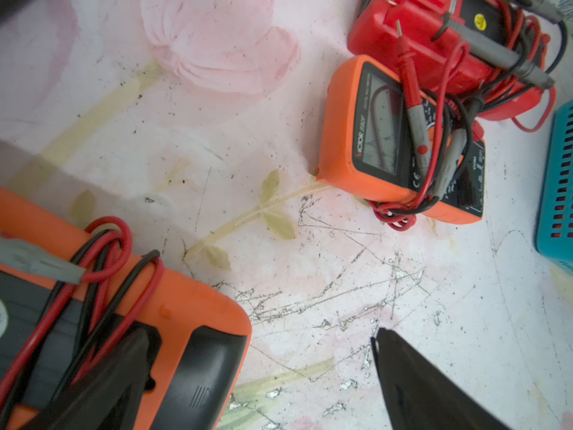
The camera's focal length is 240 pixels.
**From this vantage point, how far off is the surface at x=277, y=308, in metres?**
0.177 m.

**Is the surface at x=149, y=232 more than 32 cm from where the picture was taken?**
No.

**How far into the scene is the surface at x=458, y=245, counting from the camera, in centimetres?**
26.8 cm.

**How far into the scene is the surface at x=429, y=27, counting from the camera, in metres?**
0.179 m.

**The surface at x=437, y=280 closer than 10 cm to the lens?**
No.

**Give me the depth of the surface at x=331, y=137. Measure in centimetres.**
15.8 cm.

